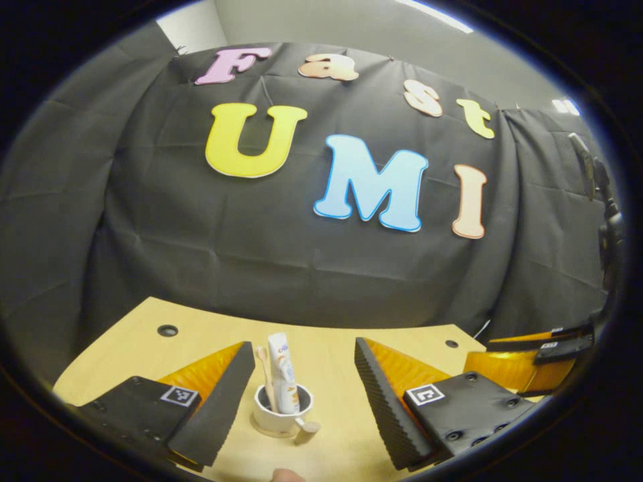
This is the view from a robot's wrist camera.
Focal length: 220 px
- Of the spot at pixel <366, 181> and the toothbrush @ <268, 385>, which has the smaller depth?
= toothbrush @ <268, 385>
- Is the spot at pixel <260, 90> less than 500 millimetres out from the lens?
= nope
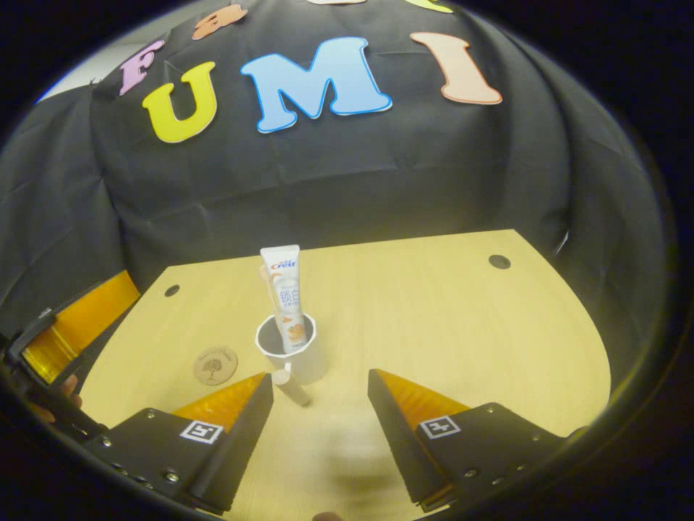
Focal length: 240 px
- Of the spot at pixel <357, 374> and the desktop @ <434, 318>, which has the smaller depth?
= spot at pixel <357, 374>
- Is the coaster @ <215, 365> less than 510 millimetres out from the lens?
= yep
